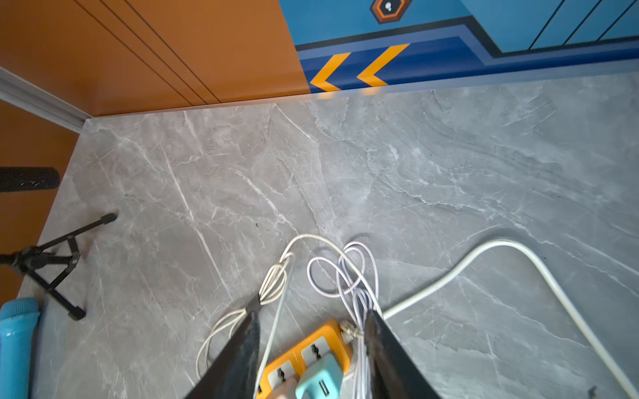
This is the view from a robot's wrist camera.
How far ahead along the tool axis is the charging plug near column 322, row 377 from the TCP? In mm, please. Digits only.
58
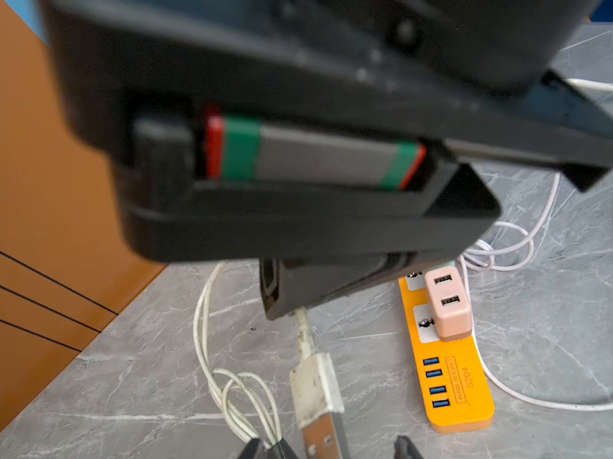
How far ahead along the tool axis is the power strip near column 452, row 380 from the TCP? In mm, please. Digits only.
124
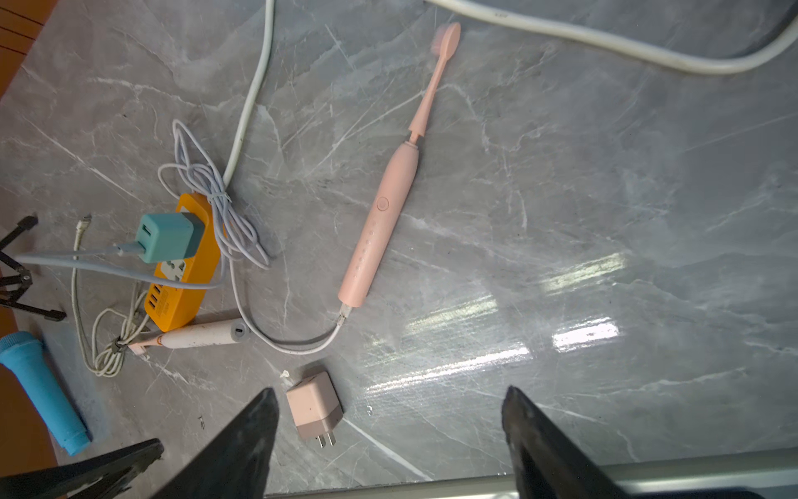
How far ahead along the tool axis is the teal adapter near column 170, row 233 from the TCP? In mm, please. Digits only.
177
